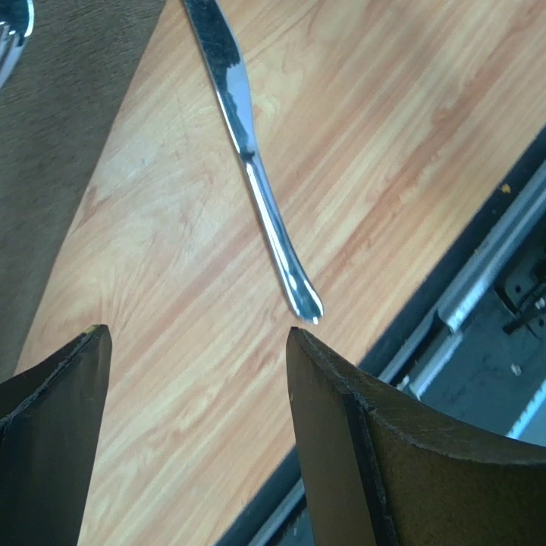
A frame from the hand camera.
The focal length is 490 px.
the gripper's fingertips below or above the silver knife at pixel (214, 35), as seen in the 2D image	below
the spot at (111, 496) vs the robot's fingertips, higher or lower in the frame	lower
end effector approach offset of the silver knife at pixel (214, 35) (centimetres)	20
